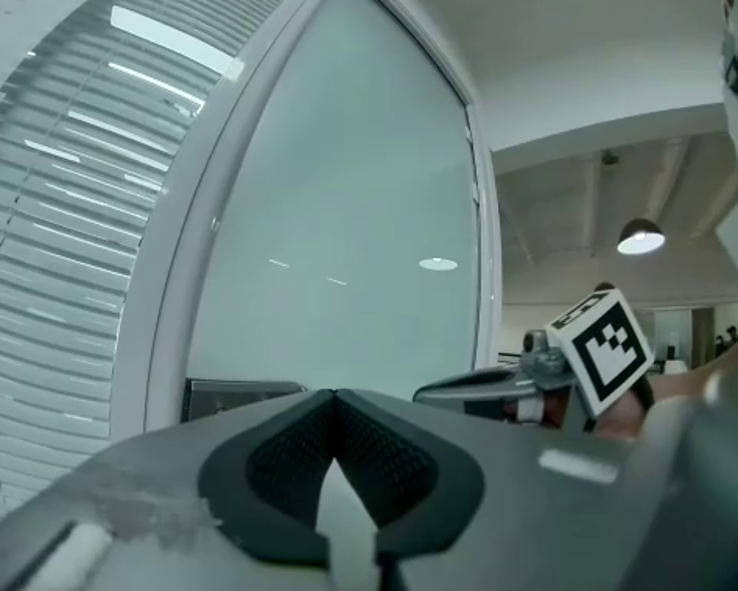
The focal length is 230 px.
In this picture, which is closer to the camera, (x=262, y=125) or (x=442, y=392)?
(x=442, y=392)

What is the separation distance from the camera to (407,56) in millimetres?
596

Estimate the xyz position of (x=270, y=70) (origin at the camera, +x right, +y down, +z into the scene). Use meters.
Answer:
(-0.124, -0.311, 0.218)

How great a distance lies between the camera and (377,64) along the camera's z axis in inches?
18.21

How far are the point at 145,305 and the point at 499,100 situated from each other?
5.896 feet

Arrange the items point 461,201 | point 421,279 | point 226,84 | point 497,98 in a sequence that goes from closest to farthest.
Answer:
1. point 226,84
2. point 421,279
3. point 461,201
4. point 497,98

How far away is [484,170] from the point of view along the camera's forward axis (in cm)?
95.2

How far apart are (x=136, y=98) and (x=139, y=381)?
0.284 metres

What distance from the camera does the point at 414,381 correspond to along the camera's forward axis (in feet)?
1.830

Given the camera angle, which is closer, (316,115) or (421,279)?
(316,115)

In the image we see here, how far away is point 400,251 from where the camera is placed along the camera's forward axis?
50.4 centimetres

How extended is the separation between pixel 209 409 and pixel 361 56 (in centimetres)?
77.6

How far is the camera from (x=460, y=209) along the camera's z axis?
774 mm

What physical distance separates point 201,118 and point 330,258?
0.260 m

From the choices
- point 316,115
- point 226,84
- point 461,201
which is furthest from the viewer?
point 461,201

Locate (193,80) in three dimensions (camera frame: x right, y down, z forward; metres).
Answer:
(-0.188, -0.243, 0.152)

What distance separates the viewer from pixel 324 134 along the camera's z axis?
0.340 meters

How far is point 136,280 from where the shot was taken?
142 mm

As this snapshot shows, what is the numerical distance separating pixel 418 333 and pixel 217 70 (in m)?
0.605

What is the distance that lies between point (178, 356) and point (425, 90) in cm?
101.0

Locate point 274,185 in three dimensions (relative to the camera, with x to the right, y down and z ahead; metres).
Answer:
(-0.126, -0.150, 0.280)

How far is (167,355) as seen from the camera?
16.7 centimetres

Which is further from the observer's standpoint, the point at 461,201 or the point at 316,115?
the point at 461,201
